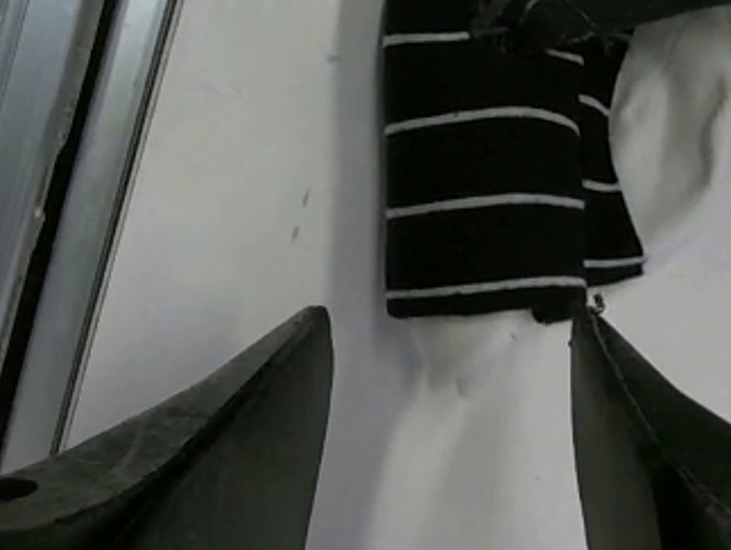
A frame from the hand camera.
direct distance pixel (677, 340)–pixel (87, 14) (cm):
15
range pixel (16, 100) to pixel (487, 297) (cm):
10
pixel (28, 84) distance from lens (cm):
17
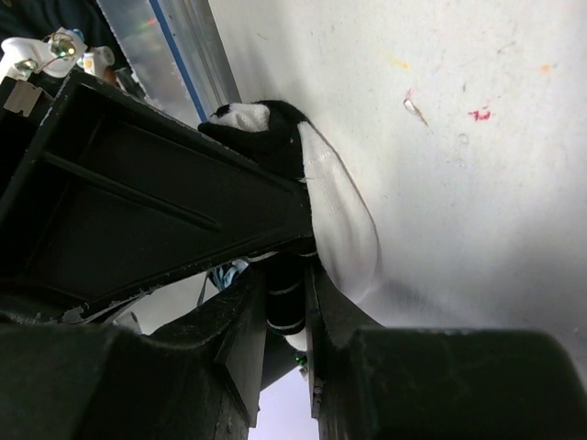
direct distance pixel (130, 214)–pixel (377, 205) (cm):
7
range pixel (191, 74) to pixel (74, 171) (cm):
14
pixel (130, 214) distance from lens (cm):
10
